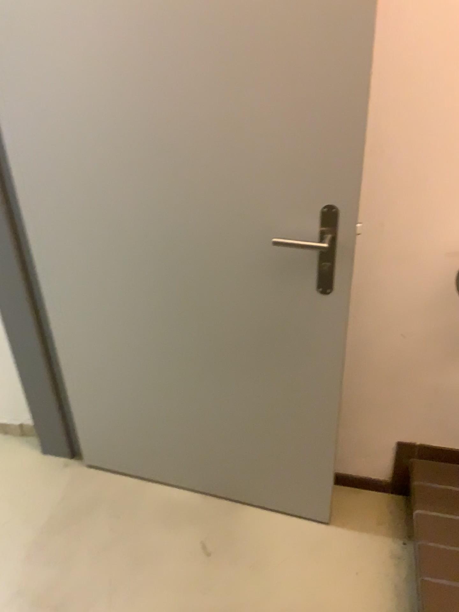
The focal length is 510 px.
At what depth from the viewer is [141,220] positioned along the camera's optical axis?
4.41 feet

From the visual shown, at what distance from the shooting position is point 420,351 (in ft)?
4.93

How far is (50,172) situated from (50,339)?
23.3 inches

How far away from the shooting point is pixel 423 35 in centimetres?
111

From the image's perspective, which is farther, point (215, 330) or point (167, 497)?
point (167, 497)

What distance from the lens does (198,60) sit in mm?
1093

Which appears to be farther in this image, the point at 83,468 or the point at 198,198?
the point at 83,468

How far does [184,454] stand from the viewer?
1.75m

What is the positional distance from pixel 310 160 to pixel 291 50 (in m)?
0.23

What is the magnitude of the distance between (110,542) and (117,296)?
810mm

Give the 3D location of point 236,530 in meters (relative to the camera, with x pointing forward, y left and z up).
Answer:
(1.68, -0.03, -0.76)

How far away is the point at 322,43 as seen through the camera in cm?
102

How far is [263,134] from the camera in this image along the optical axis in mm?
1132

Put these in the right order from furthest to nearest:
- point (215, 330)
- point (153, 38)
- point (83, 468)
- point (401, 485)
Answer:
1. point (83, 468)
2. point (401, 485)
3. point (215, 330)
4. point (153, 38)

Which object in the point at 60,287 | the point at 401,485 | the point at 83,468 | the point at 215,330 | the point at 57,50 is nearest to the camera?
the point at 57,50

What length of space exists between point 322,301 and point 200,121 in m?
0.52

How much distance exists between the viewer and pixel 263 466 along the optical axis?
5.44 feet

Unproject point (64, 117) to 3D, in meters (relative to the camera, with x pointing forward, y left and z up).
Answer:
(1.27, 0.41, 0.45)

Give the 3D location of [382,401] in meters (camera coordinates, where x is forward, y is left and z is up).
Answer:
(1.62, -0.49, -0.32)

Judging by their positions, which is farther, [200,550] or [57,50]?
[200,550]

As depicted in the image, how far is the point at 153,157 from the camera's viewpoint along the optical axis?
1.24m

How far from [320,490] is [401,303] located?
677mm

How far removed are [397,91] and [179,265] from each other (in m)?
0.68
